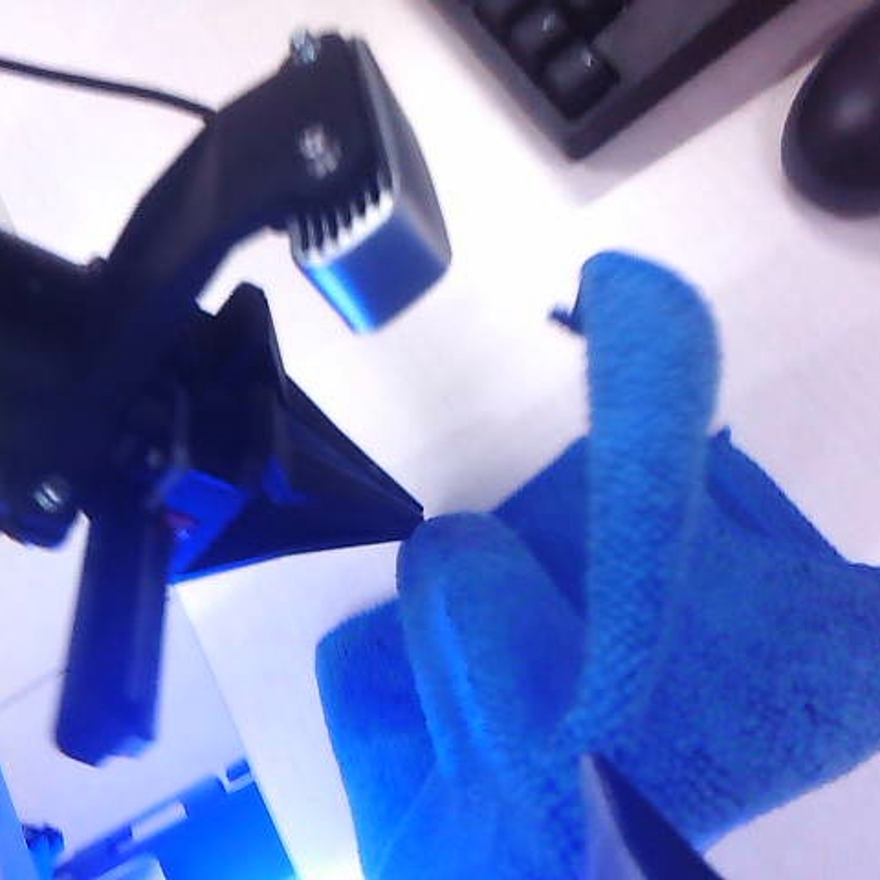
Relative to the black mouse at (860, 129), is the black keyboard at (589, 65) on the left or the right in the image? left
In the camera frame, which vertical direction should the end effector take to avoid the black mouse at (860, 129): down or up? down
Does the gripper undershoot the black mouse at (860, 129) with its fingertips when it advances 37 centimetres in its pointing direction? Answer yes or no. no
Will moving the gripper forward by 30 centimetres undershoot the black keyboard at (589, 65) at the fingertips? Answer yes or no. no
